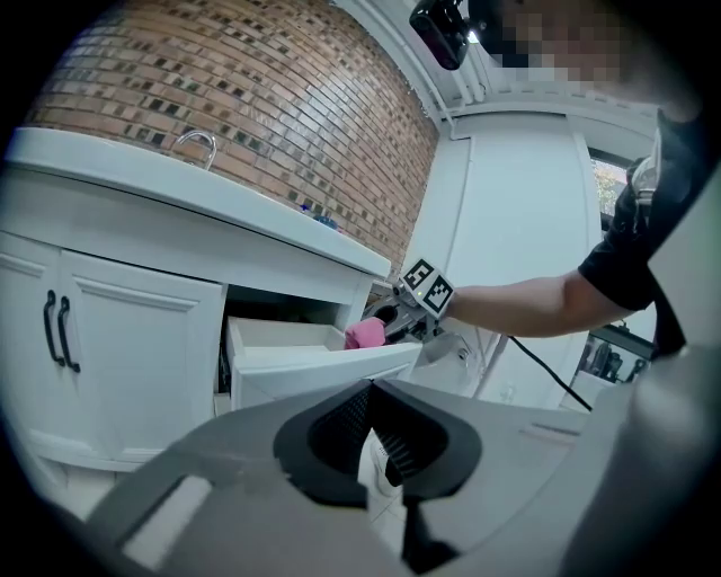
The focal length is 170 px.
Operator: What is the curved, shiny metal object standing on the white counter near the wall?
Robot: A faucet
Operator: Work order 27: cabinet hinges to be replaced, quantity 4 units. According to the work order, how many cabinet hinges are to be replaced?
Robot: The work order specifies 4 units.
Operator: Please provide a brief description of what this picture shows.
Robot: A person wearing a dark short-sleeved top reaches with a marker-covered gripper holding a pink object toward an open white drawer, beside a white counter and a brick-patterned wall.
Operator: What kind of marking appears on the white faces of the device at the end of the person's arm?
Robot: The faces bear black and white square fiducial markers.
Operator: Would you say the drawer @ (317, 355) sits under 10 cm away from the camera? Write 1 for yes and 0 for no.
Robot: 0
